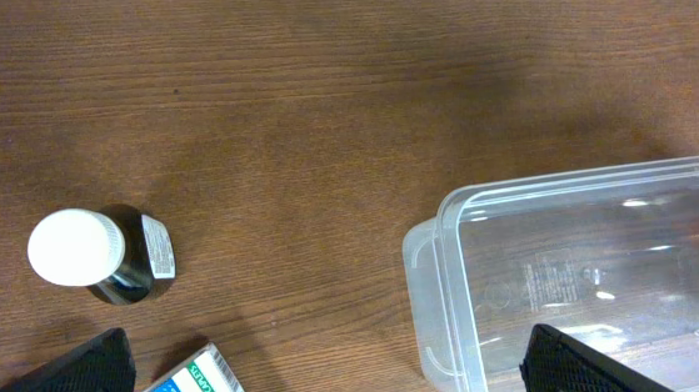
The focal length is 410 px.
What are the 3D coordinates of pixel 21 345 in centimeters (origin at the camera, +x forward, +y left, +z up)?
(23.3, 19.8, -9.0)

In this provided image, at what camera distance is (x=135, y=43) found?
0.28 m

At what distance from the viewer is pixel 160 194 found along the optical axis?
266 mm

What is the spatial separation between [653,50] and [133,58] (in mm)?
431

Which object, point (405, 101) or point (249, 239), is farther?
point (405, 101)

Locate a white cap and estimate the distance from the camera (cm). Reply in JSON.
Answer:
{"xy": [95, 255], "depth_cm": 15.4}

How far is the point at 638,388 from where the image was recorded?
65 mm

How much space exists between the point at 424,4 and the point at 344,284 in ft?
0.76

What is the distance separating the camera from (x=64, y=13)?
27.7 cm

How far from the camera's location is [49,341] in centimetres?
23.7

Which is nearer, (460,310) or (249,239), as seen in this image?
(460,310)

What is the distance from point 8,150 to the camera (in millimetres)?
253

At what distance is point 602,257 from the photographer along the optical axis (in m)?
0.32

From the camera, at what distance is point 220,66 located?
291mm

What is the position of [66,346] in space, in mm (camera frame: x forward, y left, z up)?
(238, 173, -92)

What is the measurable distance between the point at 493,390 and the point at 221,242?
0.21 m

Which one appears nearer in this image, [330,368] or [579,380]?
[579,380]

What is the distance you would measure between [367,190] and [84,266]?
0.18 metres
